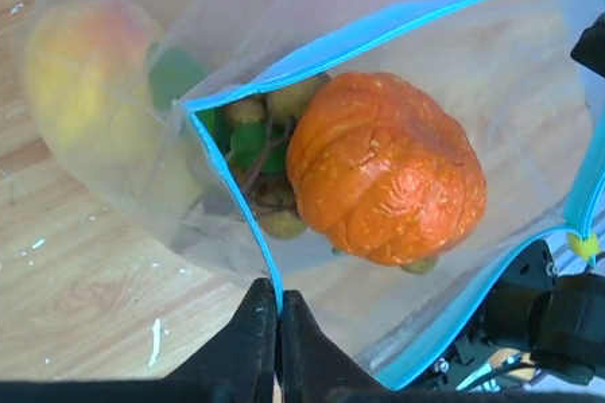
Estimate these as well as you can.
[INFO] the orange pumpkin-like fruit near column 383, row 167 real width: 0.075 metres
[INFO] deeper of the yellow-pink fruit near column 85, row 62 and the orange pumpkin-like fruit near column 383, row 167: the yellow-pink fruit
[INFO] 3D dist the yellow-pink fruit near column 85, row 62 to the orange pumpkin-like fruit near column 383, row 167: 0.244 metres
